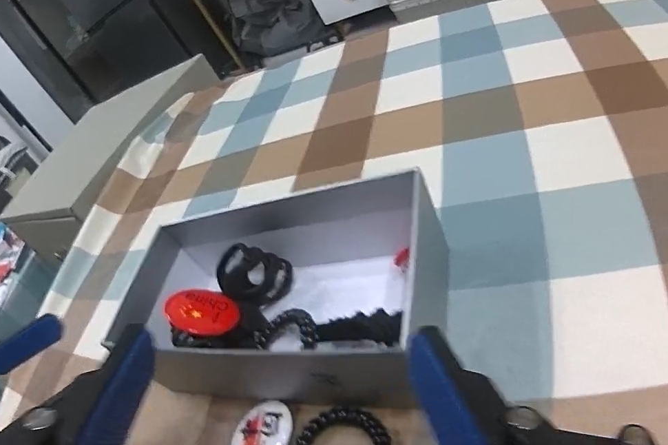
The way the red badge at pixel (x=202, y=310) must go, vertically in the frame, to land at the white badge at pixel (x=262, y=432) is down.
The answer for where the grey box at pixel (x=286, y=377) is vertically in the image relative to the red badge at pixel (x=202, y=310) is down.
